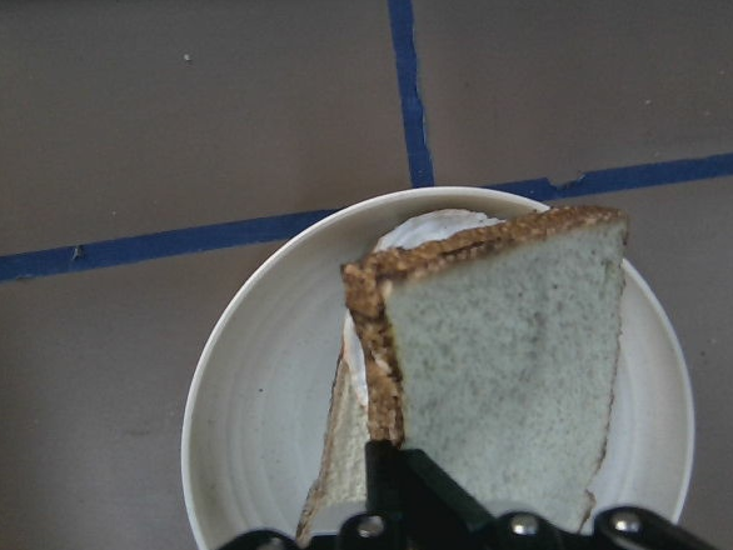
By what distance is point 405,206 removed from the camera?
21.6 cm

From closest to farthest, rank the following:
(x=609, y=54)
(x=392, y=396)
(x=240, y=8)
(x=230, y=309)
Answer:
(x=392, y=396)
(x=230, y=309)
(x=240, y=8)
(x=609, y=54)

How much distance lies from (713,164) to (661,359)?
3.65 inches

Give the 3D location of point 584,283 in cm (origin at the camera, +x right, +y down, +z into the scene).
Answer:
(6.9, 0.3, 18.5)

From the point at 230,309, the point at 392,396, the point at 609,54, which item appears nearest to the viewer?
the point at 392,396

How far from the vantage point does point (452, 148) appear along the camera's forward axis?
0.241 m

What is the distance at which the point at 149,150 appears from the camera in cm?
22.4

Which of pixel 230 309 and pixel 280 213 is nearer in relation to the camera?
pixel 230 309

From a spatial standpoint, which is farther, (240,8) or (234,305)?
(240,8)

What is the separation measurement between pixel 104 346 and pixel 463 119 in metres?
0.171

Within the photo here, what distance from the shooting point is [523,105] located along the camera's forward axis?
24.4 cm

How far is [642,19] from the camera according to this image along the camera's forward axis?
249 millimetres

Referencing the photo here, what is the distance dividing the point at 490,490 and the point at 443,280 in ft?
0.231

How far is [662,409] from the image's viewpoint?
238 millimetres

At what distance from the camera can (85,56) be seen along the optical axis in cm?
21.8

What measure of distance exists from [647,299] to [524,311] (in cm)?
8.4

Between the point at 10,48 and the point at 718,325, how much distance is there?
315 mm

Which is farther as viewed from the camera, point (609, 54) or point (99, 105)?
point (609, 54)

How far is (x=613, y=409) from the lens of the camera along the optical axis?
0.245 m

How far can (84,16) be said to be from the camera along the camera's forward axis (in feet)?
0.713

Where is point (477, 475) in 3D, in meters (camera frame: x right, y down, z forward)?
(0.033, 0.059, 0.173)

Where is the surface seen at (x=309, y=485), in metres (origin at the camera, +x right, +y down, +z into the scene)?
(-0.023, 0.085, 0.236)

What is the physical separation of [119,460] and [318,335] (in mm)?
93
